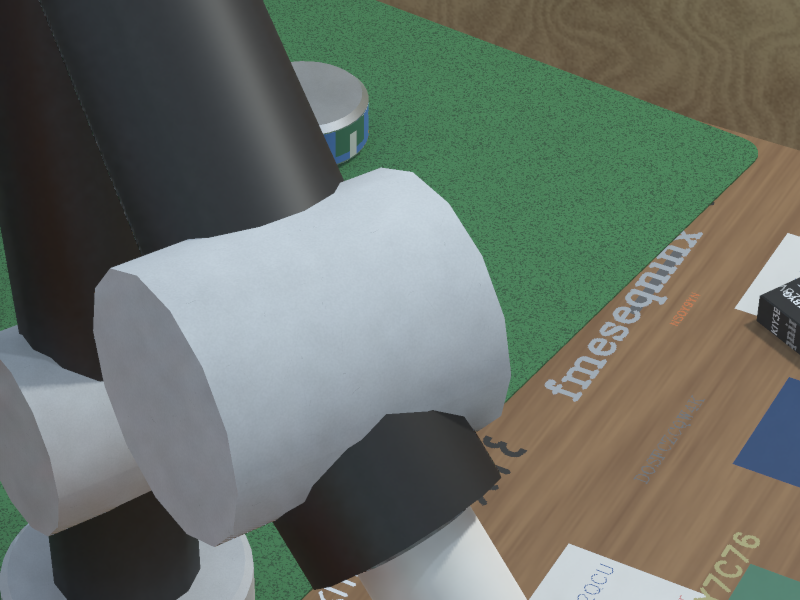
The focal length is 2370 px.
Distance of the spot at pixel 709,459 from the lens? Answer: About 1309 millimeters.
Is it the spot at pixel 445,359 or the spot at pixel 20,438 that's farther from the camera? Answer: The spot at pixel 20,438.
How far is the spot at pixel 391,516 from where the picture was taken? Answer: About 761 millimeters.
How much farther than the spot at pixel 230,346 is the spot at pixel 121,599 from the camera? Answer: About 419 millimeters.
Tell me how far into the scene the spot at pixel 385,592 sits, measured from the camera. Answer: About 784 millimeters.
